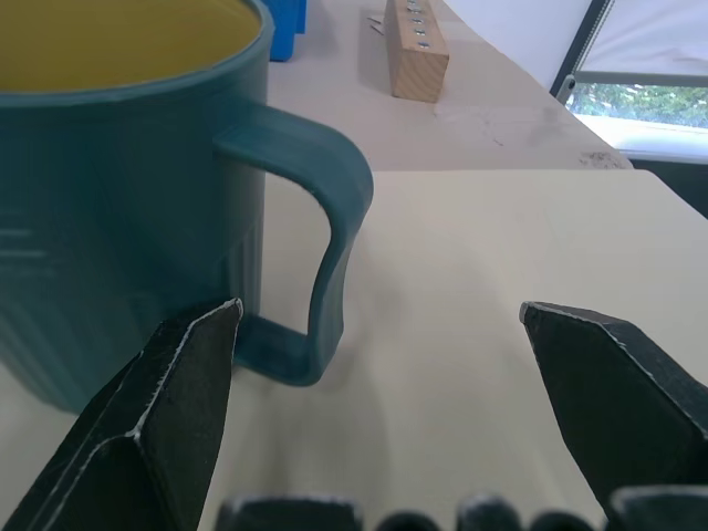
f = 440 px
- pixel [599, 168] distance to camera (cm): 29.4
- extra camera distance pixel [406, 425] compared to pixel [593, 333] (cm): 5.4
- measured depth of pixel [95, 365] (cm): 10.3
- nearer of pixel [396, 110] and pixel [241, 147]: pixel [241, 147]
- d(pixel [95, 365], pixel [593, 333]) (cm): 10.7
